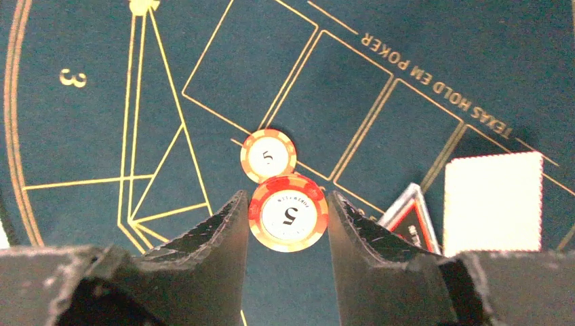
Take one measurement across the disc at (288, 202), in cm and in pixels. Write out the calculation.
Physical span ≈ 3.8 cm
Edges: (288, 174), (288, 252)
Apparent span = 252 − 174 = 78 px
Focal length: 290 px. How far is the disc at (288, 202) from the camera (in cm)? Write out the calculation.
Depth = focal length × physical span ÷ apparent span = 290 × 3.8 ÷ 78 = 14.1 cm
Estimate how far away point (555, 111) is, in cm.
21.5
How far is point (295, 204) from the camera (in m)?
0.141
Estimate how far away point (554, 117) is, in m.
0.216
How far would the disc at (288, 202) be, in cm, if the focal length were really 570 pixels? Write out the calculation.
Depth = focal length × physical span ÷ apparent span = 570 × 3.8 ÷ 78 = 27.8 cm
